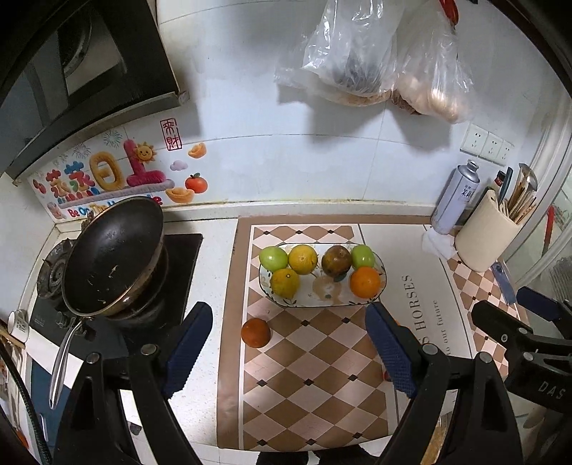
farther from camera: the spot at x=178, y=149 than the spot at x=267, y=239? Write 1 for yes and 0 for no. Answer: 0
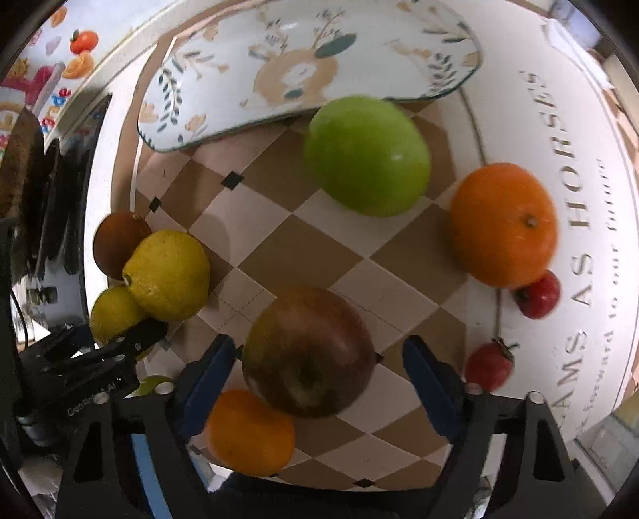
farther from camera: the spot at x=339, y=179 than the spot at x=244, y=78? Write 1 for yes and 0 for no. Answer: 0
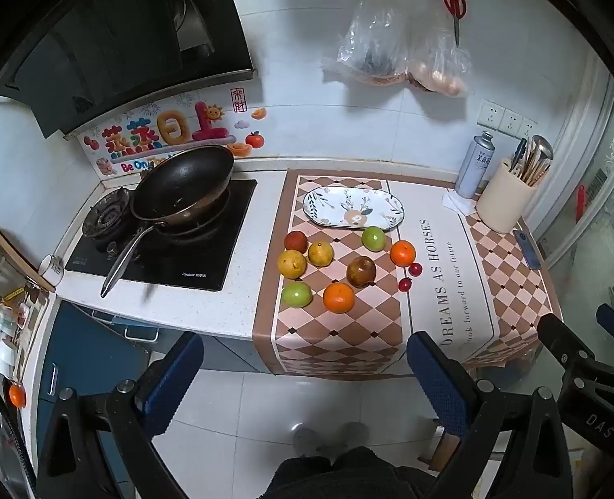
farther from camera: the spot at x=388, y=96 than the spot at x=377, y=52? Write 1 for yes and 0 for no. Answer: 1
